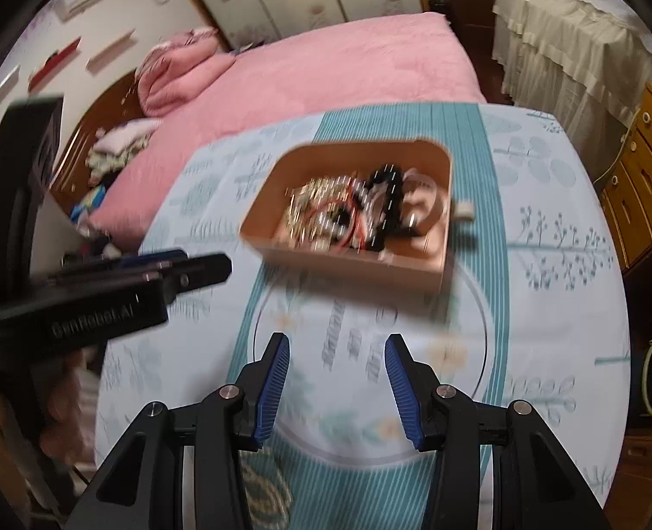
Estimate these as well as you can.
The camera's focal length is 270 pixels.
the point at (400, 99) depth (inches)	21.1
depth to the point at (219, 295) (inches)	10.6
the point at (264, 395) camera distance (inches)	3.1
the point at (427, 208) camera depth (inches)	9.1
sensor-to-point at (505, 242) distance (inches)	7.6
